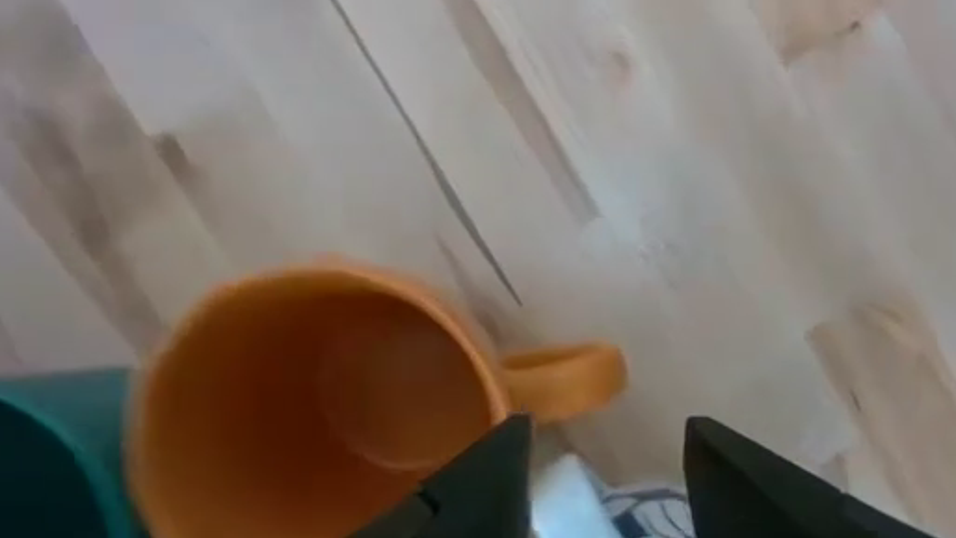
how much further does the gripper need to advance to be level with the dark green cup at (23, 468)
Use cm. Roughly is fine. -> 6 centimeters
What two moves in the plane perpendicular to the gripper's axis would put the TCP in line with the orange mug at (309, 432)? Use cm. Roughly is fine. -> left 9 centimeters, then down 5 centimeters
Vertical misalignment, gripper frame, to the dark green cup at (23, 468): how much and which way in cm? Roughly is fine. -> down 4 centimeters
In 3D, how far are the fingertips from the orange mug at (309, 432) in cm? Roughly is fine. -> 13 centimeters
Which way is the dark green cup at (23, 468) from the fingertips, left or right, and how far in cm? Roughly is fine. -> left 17 centimeters
